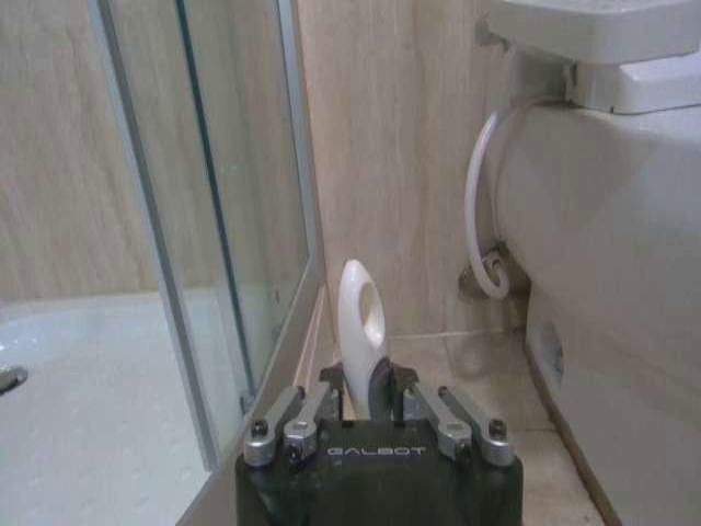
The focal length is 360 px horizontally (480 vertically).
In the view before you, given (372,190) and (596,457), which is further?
(372,190)

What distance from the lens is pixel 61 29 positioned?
0.74m

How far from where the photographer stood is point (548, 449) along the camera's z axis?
64.4 cm

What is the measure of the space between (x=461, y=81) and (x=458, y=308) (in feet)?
1.19

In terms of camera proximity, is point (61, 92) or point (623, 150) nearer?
point (623, 150)

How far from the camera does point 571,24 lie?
279 millimetres

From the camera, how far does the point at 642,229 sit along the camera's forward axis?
0.34 meters

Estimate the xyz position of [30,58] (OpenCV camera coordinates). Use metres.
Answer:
(-0.685, -0.341, 0.752)

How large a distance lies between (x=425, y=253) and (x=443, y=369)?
201 millimetres

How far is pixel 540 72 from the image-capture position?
0.49m

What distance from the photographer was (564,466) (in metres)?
0.62

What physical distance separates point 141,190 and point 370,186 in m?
0.48

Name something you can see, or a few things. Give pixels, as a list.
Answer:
- toilet brush (360, 326)

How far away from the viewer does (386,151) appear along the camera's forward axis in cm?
70.8

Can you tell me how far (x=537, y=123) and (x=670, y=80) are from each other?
0.16m

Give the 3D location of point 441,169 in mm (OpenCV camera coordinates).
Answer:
(183, -160, 735)

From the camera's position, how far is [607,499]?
0.54 m
